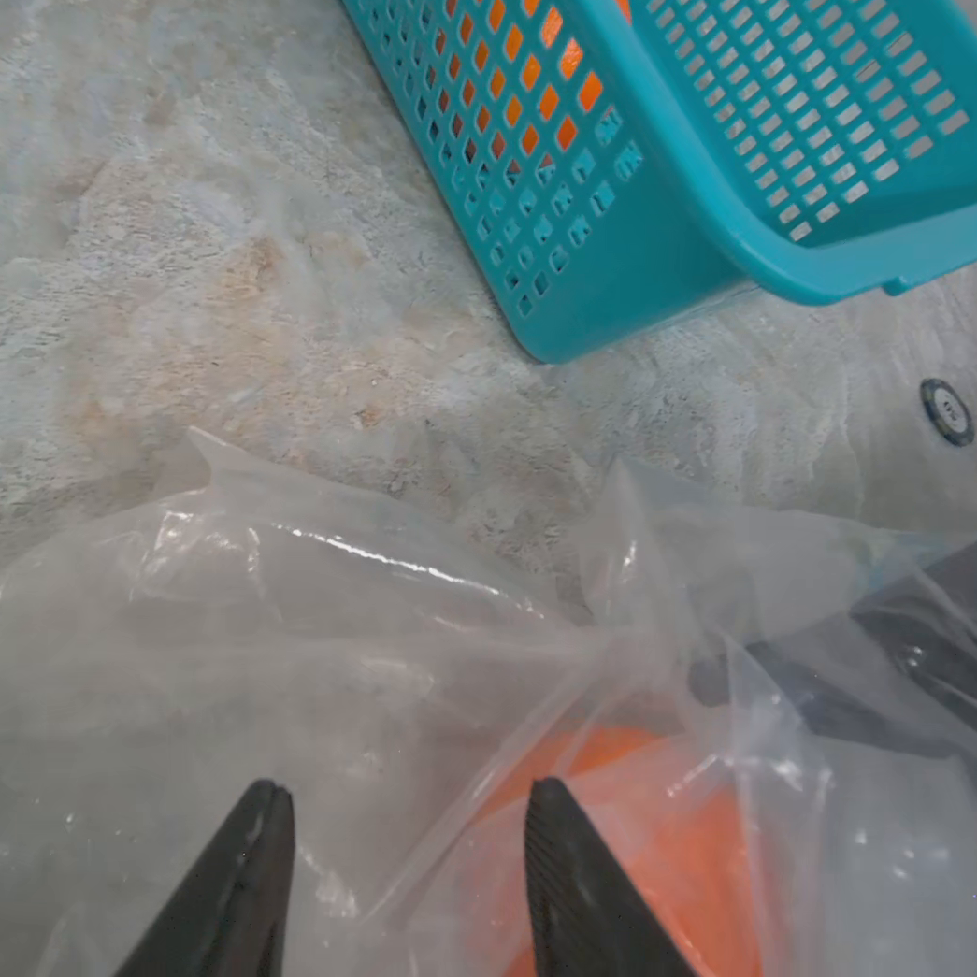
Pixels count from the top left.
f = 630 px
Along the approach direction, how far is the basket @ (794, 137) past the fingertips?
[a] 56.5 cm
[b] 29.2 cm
b
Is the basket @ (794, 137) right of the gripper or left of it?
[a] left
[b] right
b
